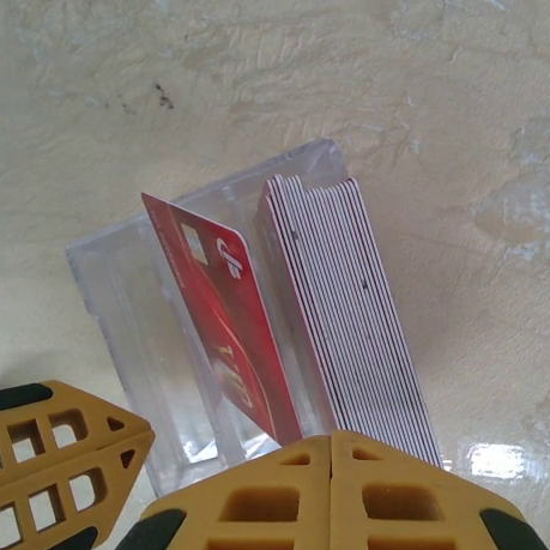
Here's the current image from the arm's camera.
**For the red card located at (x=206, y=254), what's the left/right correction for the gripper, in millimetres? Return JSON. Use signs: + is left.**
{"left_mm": 32}

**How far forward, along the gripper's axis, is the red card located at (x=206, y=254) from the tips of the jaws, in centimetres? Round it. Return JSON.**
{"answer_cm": 4}

